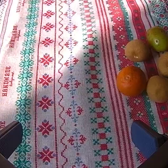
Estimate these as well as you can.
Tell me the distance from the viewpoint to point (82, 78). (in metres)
Close to 0.222 metres.

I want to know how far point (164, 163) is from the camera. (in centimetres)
It's about 7.2 centimetres away.

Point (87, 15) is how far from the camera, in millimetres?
Looks like 274 millimetres.

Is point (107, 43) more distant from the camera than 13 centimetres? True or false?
True

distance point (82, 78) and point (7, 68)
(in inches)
I'd say 3.9 inches.

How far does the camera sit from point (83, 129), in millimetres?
Approximately 198 millimetres.

